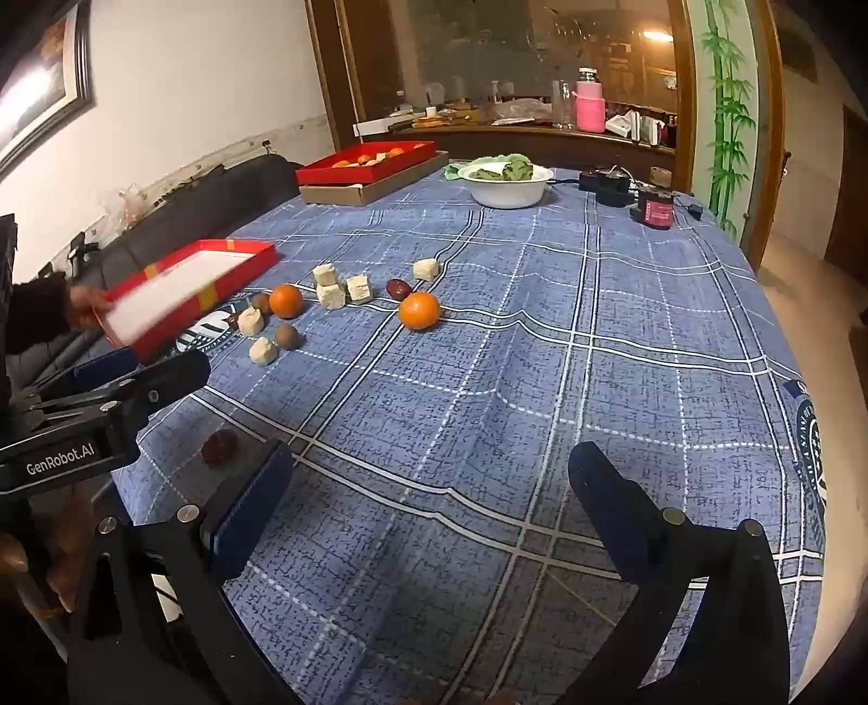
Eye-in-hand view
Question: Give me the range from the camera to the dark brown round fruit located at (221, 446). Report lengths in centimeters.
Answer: ~18.8 cm

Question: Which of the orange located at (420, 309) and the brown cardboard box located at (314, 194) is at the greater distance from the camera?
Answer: The brown cardboard box

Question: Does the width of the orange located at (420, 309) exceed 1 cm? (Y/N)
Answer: Y

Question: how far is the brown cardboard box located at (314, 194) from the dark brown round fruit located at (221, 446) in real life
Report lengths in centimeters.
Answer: ~59.4 cm

